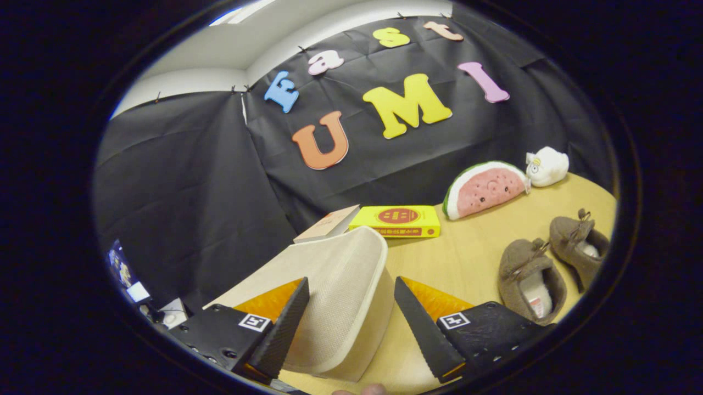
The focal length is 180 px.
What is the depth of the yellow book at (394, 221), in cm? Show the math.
Physical size ~ 25.5 cm
Opposite edges: (351, 221), (439, 221)
Size in the image = 439 - 351 = 88 px
Distance = focal length * physical size / size in the image = 180 * 25.5 / 88 = 52.2 cm
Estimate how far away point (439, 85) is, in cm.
60.4
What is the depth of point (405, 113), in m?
0.716
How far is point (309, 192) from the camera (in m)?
0.975
